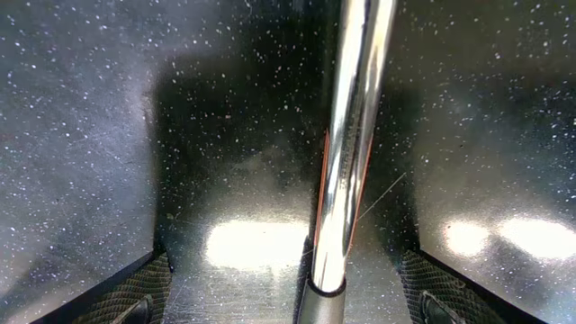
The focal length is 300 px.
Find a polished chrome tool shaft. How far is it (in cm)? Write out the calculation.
Pixel: (346, 135)
Endpoints: (324, 158), (367, 164)
Apparent size = √((367 − 324)² + (164 − 158)²) = 43 px
Physical size ≈ 1.1 cm
Distance from the camera = focal length × physical size / apparent size = 300 × 1.1 / 43 = 7.7 cm
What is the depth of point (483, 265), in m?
0.101
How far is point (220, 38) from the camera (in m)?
0.066
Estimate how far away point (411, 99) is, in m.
0.073
